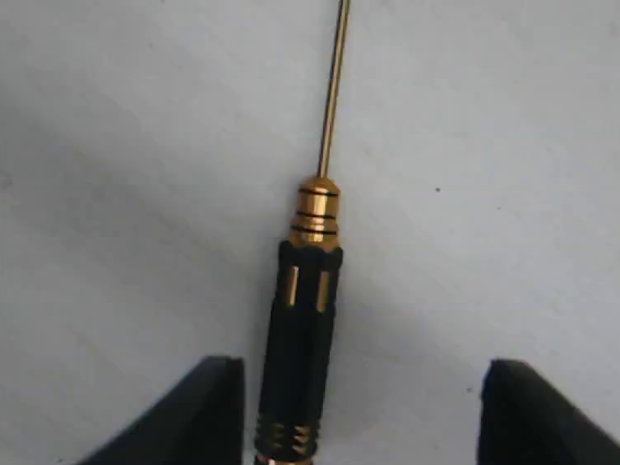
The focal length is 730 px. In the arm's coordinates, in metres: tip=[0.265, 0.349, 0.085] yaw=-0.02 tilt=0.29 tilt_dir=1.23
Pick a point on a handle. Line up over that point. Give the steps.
Handle: at (301, 344)
Where the gripper would land: (328, 311)
Gap right in the picture ≈ -0.007 m
Gap up in the picture ≈ -0.009 m
Picture right, in the arm's axes = (cos(yaw), sin(yaw)) = (cos(-0.02), sin(-0.02)) = (1.000, -0.020)
Picture up, in the arm's axes = (-sin(yaw), cos(yaw)) = (0.020, 1.000)
Move = gap right × picture right + gap up × picture up = -0.007 × (1.000, -0.020) + (-0.009) × (0.020, 1.000) = (-0.007, -0.009) m
New position = tip + move = (0.265, 0.349) + (-0.007, -0.009) = (0.258, 0.340) m
Distance to move = √((-0.007)² + (-0.009)²) = 0.011 m
Lined up to begin with (within 0.02 m)? 0.011 < 0.02, so yes
